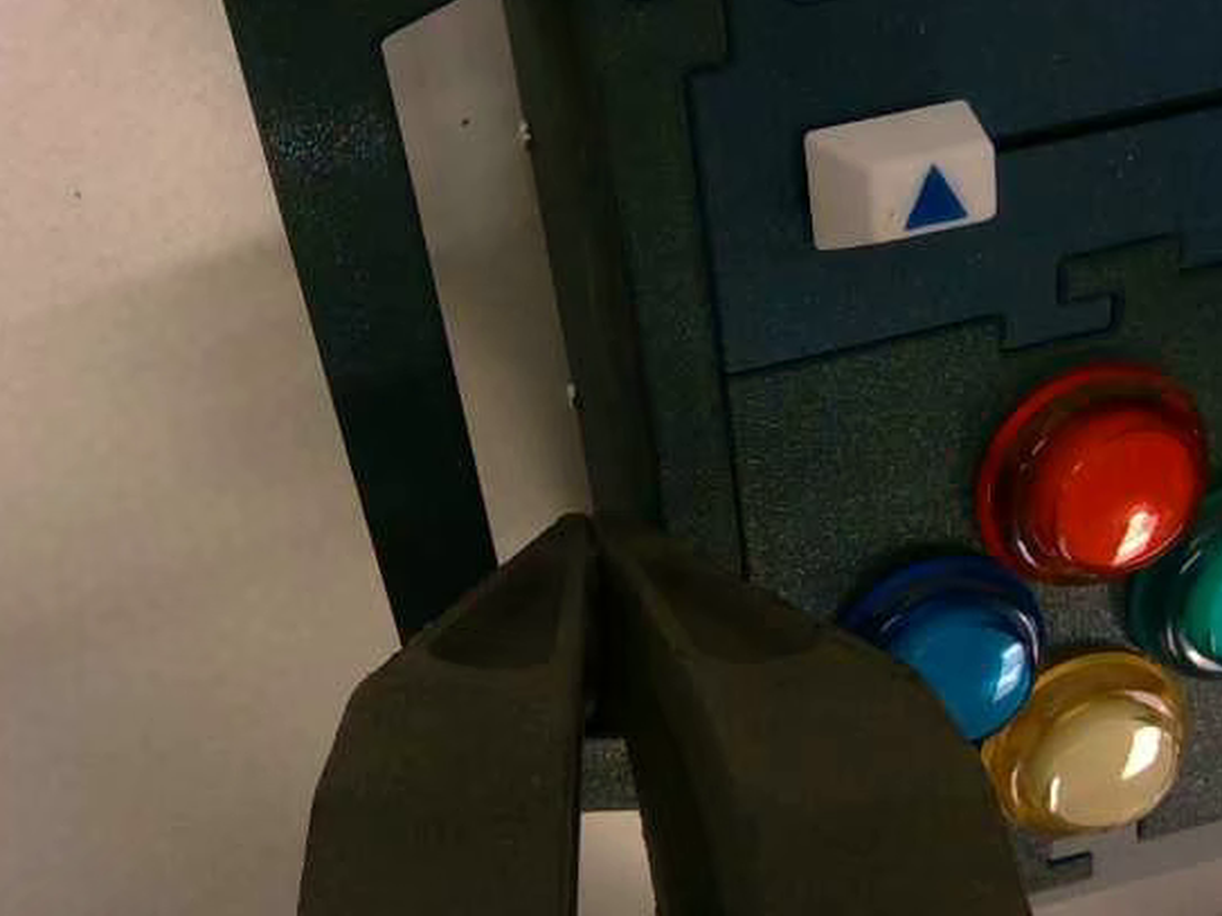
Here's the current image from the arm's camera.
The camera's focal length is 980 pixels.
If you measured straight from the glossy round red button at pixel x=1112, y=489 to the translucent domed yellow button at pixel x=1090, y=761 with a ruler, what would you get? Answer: 4.7 cm
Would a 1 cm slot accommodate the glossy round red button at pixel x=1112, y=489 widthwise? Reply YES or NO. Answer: NO
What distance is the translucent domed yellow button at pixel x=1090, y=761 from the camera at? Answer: 14.3 cm
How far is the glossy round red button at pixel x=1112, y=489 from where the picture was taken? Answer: 12.5 cm
